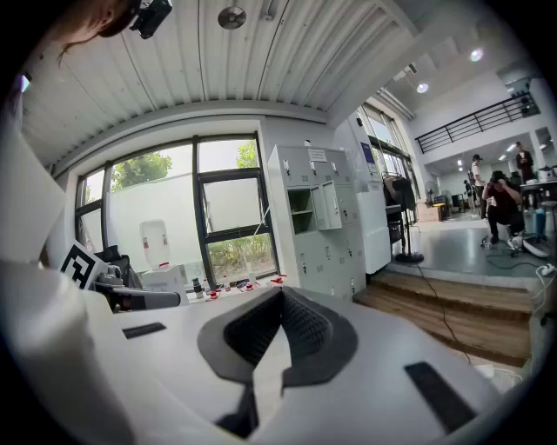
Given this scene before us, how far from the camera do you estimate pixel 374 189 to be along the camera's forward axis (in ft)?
7.129

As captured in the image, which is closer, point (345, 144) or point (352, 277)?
point (352, 277)

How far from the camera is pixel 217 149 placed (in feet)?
5.639

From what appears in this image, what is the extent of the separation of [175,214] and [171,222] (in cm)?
13.3

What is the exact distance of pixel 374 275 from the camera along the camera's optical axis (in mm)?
1442

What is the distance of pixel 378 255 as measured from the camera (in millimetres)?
1408

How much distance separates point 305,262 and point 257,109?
2071 millimetres

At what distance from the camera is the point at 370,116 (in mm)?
3015

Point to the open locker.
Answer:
[304, 209]

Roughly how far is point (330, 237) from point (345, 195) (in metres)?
0.514

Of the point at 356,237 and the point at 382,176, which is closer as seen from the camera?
the point at 356,237

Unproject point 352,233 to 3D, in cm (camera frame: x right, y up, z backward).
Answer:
(78.7, -11.6, -136.4)

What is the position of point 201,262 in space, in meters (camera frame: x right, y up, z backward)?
(-1.072, -0.523, -1.563)

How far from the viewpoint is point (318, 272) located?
1203 mm

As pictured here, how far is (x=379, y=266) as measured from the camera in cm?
140.2

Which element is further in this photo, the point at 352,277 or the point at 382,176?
the point at 382,176

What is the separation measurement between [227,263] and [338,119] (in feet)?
9.520

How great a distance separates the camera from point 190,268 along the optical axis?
151.8 centimetres
